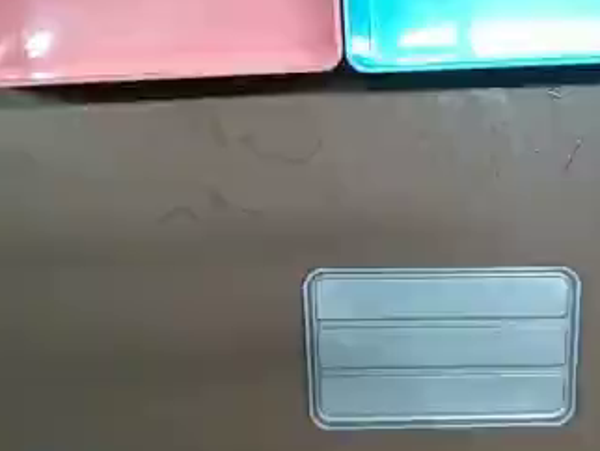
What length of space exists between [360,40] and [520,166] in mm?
162

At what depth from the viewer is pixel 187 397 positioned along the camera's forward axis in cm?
65.6

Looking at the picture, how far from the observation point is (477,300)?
0.60m

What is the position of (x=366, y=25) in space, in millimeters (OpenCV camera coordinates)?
(53, -155, 580)

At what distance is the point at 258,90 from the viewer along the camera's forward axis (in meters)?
0.61

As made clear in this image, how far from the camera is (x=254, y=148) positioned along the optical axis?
0.62m

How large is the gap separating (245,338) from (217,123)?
183mm

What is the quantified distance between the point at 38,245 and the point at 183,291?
5.07 inches

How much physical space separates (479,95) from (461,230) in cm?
11.0

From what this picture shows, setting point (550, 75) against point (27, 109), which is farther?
point (27, 109)

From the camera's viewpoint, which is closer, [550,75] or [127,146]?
[550,75]

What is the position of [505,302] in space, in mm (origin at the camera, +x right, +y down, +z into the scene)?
(175, 65, 596)

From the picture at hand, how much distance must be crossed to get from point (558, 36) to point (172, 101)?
0.31m

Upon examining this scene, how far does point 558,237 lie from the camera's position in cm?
58.4

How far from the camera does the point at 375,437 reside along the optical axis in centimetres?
63.3

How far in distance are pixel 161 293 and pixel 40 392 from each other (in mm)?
149

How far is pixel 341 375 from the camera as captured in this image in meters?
0.63

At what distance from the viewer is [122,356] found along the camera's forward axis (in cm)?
66.1

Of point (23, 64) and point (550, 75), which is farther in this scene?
point (23, 64)

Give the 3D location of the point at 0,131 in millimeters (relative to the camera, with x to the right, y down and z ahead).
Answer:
(-242, -75, 649)

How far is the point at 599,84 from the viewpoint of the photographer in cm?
56.3
